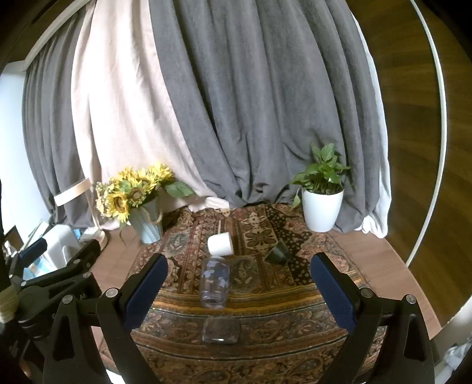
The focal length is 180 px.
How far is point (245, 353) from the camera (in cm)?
25.7
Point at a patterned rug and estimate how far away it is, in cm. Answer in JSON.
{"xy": [260, 295], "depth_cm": 38.3}
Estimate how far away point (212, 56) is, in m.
0.41
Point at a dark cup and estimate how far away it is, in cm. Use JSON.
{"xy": [278, 252], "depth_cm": 44.4}
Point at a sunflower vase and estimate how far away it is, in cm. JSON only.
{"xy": [147, 221], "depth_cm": 56.0}
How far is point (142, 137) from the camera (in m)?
0.56
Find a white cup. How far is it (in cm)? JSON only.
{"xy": [220, 244], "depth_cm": 49.4}
